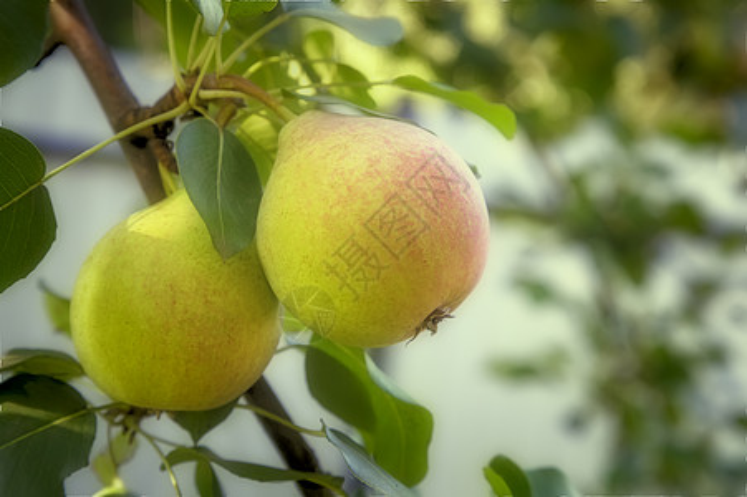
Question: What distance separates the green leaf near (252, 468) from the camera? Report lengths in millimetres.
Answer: It's 470 mm away.

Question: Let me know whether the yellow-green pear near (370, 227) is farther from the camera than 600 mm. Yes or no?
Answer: No

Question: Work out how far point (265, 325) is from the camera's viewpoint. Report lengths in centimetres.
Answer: The camera is 43.7 cm from point (265, 325).

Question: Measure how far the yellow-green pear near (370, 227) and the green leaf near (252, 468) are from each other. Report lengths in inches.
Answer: That's roughly 4.7 in.

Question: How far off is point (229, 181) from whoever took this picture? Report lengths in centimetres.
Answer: I'd estimate 42.6 cm.

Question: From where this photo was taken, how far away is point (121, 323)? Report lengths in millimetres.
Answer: 426 mm from the camera.

